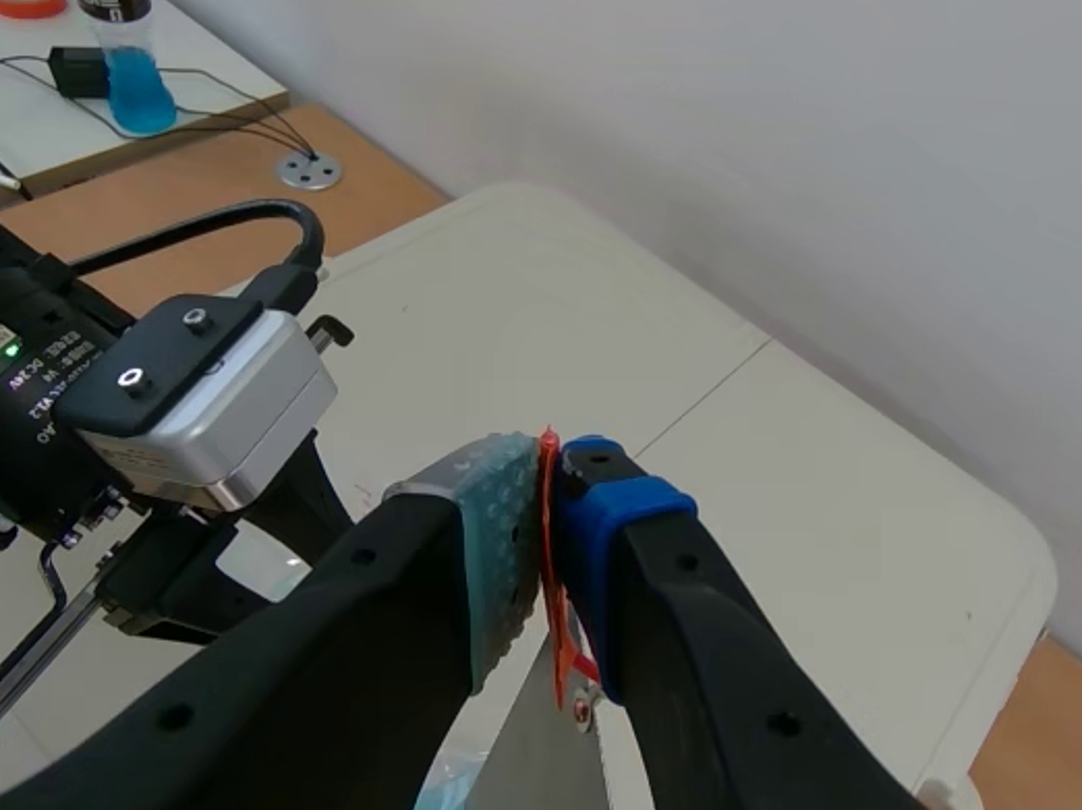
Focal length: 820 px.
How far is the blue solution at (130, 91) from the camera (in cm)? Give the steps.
True span ≈ 6.2 cm
Opposite edges: (108, 97), (162, 84)
Span in the image = √((162 − 108)² + (97 − 84)²) = 56 px
Distance = focal length × true span / span in the image = 820 × 6.2 / 56 = 90.8 cm
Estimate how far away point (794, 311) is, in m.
0.787
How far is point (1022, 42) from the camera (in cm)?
54.1
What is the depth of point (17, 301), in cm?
22.0
